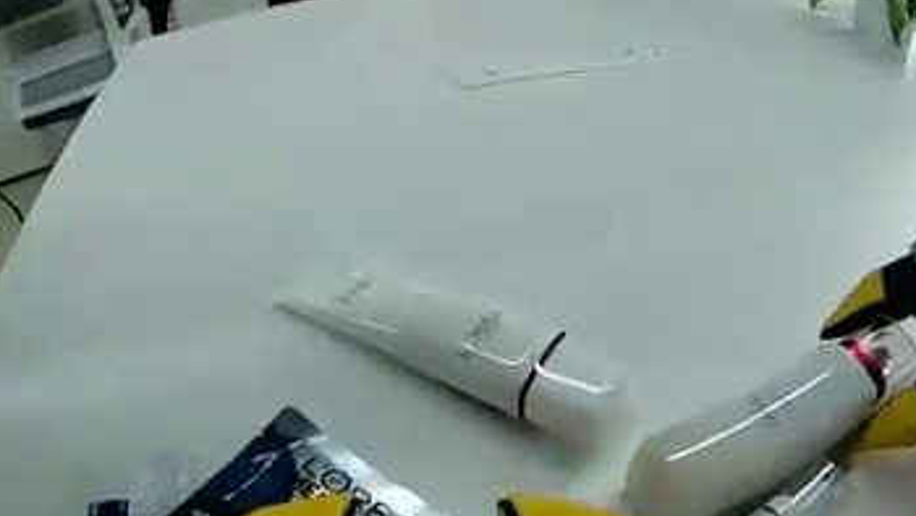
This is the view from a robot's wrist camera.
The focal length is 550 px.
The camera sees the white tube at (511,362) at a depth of 22.8 centimetres.
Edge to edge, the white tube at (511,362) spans 4.0 centimetres.
